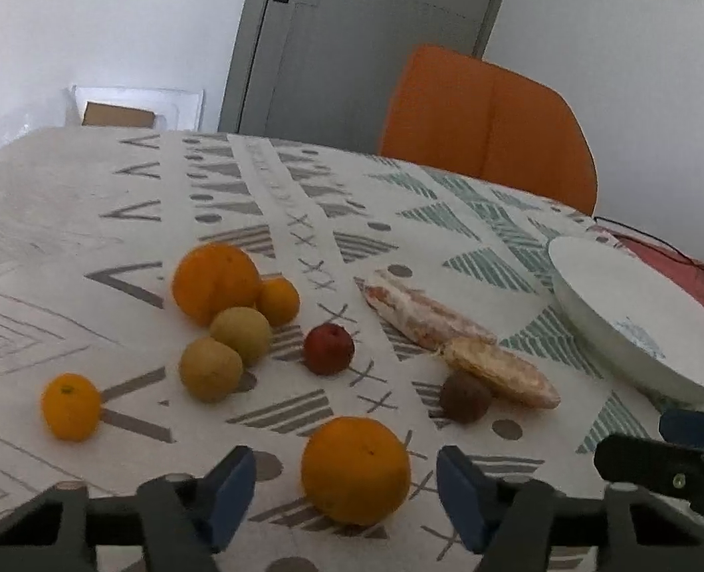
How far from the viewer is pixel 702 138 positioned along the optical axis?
876mm

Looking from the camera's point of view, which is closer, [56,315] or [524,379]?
[56,315]

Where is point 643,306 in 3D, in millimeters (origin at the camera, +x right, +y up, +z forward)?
(267, -12, 399)

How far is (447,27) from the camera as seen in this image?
163.6 centimetres

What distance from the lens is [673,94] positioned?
94.6 cm

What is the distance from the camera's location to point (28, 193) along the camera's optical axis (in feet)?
1.01

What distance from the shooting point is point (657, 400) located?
293 millimetres

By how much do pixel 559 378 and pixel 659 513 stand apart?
0.22 m

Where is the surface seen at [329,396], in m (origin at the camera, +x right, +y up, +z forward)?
(-0.010, -0.050, 0.220)

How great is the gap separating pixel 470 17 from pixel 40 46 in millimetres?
1521

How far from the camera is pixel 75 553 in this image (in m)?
0.06

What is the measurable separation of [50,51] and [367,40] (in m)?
1.10

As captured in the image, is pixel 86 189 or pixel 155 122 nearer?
pixel 86 189

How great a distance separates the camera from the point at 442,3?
1578 mm

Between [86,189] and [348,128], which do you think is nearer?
[86,189]

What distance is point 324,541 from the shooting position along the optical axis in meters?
0.15

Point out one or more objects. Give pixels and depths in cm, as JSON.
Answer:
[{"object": "brown fruit", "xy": [465, 396], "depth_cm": 22.2}, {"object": "orange chair", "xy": [486, 124], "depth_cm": 87.7}, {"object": "red fruit", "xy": [328, 349], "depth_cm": 22.7}]

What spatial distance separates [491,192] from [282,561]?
1.719 ft
